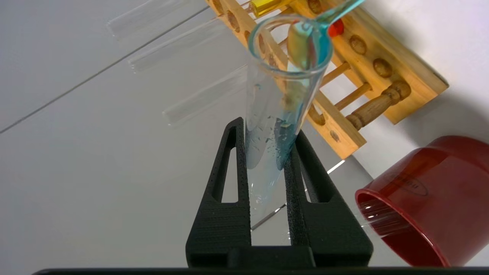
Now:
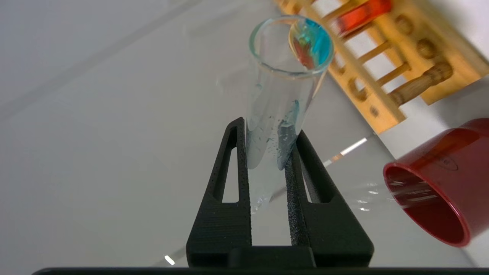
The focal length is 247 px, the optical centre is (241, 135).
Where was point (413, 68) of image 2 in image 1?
[373, 87]
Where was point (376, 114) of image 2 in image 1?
[337, 139]
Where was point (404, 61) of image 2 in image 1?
[364, 81]
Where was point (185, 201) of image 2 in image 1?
[155, 241]
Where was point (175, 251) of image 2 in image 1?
out of view
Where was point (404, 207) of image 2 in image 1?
[381, 236]
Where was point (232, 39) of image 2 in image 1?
[200, 67]
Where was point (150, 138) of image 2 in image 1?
[116, 174]
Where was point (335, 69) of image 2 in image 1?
hidden
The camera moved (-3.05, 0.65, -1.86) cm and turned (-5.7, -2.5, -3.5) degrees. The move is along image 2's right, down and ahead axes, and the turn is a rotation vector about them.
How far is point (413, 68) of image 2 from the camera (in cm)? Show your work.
Match in image 1: (373, 87)
Lens distortion: small
Corrected for the turn = (373, 87) rotated by (5.7, 2.5, 3.5) degrees = (394, 68)
Disparity in x = 394 - 413 = -19 px
Pixels from centre = 394 - 241 = 153 px
Depth = (focal length * move right - pixels from centre * move ahead) / disparity = (247 * (-3.05) - 153 * (-1.86)) / (-19) = (-753.35 - (-284.58)) / (-19) = -468.77 / (-19) = 24.7 cm
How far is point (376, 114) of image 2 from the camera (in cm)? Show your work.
Match in image 1: (337, 139)
Lens distortion: small
Corrected for the turn = (337, 139) rotated by (5.7, 2.5, 3.5) degrees = (350, 121)
Disparity in x = 350 - 376 = -26 px
Pixels from centre = 350 - 241 = 109 px
Depth = (focal length * move right - pixels from centre * move ahead) / disparity = (247 * (-3.05) - 109 * (-1.86)) / (-26) = (-753.35 - (-202.74)) / (-26) = -550.61 / (-26) = 21.2 cm
